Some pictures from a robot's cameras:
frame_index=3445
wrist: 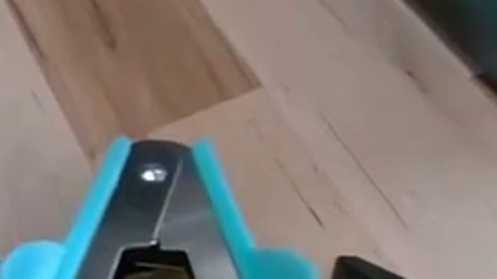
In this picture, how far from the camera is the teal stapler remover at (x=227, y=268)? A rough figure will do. Approx. 9 cm
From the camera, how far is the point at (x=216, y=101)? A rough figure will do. Approx. 13 cm
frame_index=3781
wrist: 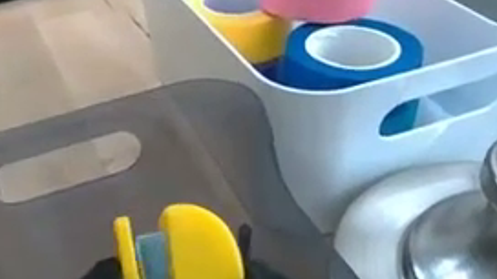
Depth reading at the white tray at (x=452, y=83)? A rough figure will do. Approx. 23 cm
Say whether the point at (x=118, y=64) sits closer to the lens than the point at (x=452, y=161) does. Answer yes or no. No
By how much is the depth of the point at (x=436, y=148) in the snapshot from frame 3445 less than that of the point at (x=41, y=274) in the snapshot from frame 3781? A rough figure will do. 9 cm
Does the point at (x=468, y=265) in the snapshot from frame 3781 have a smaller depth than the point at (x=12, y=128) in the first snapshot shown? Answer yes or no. No
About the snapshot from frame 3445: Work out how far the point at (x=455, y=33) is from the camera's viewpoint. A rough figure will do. Approx. 15 cm
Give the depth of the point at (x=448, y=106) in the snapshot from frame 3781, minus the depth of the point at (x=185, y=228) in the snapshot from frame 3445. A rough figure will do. 17 cm
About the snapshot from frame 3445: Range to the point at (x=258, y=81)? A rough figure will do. Approx. 13 cm
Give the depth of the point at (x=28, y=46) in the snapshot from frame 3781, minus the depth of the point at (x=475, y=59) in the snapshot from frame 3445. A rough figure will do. 27 cm
